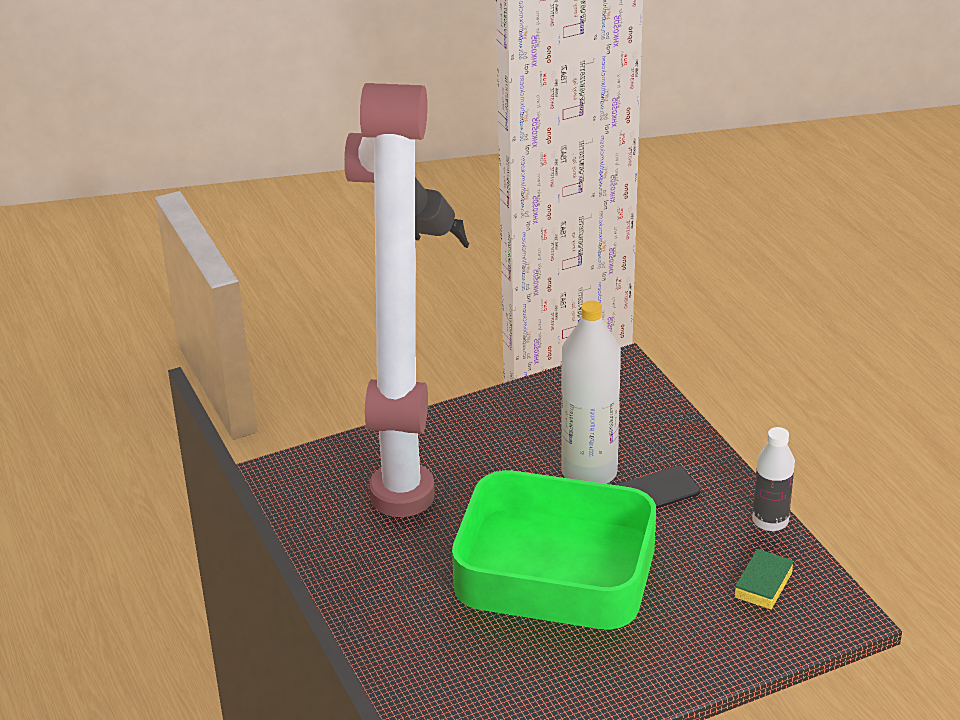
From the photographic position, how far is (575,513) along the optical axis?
277.2cm

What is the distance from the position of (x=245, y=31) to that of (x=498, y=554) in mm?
2625

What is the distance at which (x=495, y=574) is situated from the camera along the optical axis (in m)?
2.582

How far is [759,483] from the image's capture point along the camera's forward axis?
2713 mm

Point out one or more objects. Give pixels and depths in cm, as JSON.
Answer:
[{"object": "sponge", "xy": [764, 579], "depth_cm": 263.0}]

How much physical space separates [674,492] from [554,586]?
0.334 m

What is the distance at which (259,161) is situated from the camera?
17.097ft

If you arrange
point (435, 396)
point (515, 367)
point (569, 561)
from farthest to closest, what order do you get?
1. point (435, 396)
2. point (515, 367)
3. point (569, 561)

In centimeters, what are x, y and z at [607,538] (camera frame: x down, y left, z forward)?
(26.7, -19.1, 274.2)

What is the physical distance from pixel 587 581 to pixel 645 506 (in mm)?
145

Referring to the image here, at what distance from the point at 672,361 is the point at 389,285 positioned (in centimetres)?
196.9

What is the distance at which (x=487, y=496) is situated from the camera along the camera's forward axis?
9.077 feet

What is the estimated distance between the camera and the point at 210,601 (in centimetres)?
299.5

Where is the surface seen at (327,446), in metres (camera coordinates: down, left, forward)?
(0.139, 0.244, 2.938)

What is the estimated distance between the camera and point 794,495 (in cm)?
408.3

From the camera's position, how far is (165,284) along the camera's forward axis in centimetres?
482.1

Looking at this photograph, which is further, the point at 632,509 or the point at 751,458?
the point at 751,458

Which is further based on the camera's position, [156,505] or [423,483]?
[156,505]
